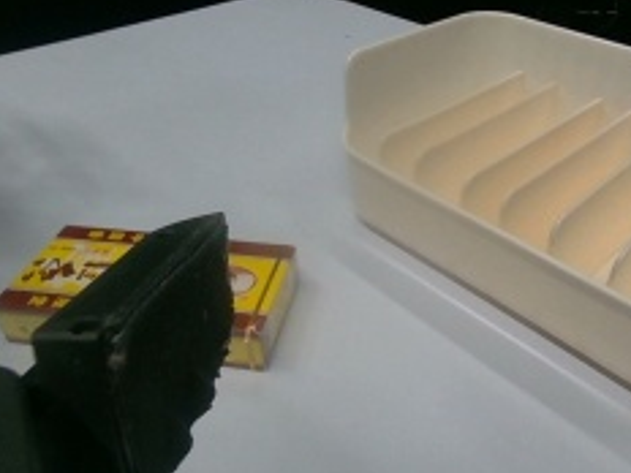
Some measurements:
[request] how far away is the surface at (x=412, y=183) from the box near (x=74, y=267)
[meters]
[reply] 0.160 m
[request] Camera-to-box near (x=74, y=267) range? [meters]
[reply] 0.289 m
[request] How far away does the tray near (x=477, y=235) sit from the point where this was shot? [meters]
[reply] 0.257 m
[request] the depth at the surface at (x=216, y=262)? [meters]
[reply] 0.089 m
